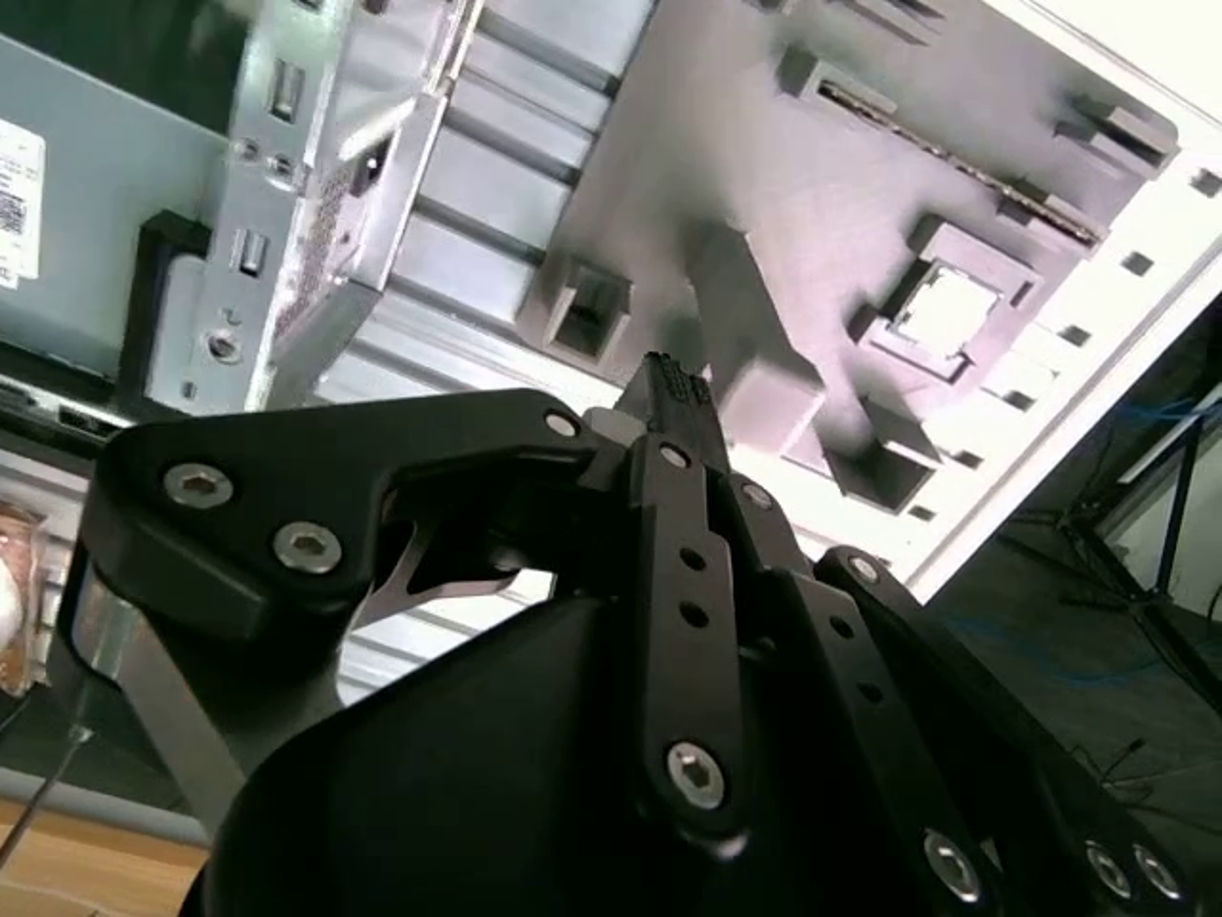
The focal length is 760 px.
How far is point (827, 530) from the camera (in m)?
0.434
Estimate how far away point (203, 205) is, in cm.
17.9
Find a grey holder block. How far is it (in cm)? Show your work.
Pixel: (902, 459)
Opposite edges: (857, 498), (911, 419)
Size in pixels = √((911 − 857)² + (498 − 419)²) = 96 px
True size ≈ 4.8 cm
Distance from the camera = focal length × true size ÷ size in pixels = 760 × 4.8 ÷ 96 = 38.0 cm
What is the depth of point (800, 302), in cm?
35.2
